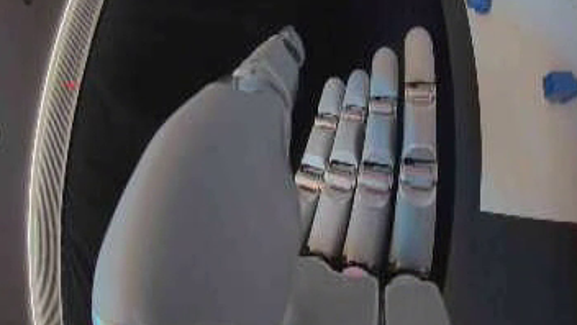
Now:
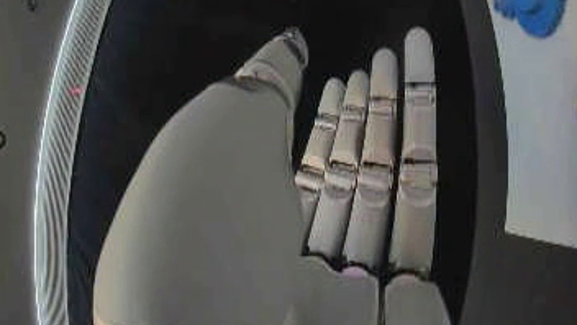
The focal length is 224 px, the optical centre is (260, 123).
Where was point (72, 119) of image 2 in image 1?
[67, 114]
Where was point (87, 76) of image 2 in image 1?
[81, 72]
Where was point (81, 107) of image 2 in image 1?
[75, 103]
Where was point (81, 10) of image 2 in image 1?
[75, 6]
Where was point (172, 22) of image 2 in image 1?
[168, 18]
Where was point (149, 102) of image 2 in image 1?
[145, 97]
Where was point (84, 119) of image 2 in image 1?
[78, 114]
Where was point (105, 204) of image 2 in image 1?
[100, 199]
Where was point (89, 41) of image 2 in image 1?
[83, 37]
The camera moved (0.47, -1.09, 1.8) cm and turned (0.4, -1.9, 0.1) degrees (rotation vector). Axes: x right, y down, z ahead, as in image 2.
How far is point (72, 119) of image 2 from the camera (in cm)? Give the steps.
In image 1: (67, 114)
Lens distortion: too large to triangulate
Depth ≈ 112.1 cm
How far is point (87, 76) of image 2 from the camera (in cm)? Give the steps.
In image 1: (81, 72)
Lens distortion: too large to triangulate
Depth ≈ 121.2 cm
